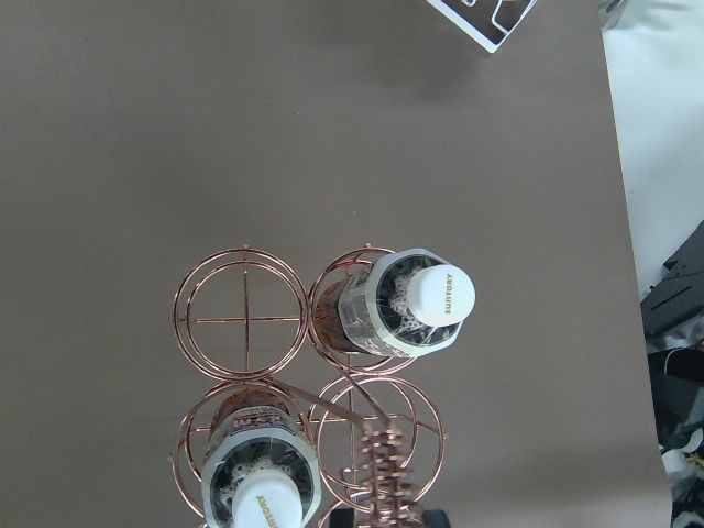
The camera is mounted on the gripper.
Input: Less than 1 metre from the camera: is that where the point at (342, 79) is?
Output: yes
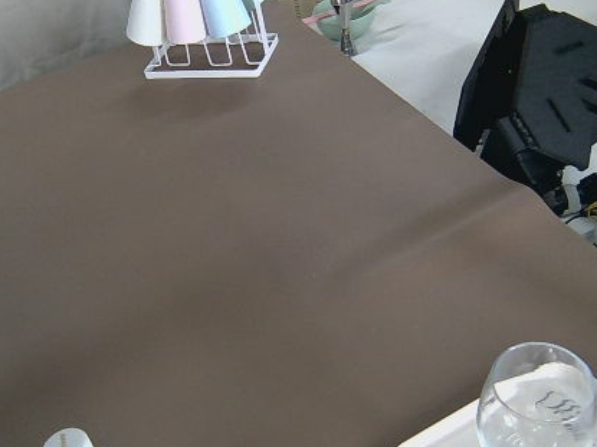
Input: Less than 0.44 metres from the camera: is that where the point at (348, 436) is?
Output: no
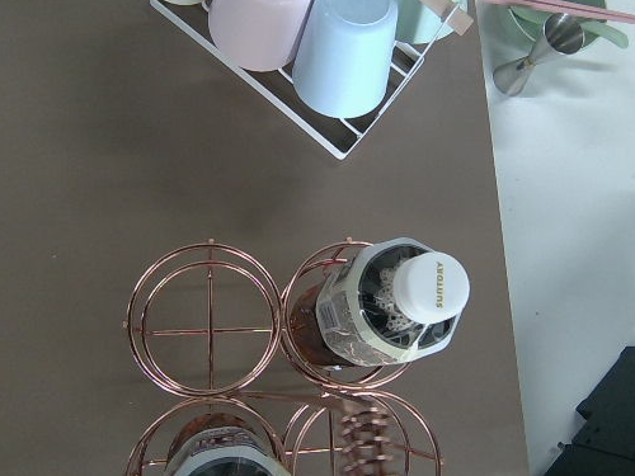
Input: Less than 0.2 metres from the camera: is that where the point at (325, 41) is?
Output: no
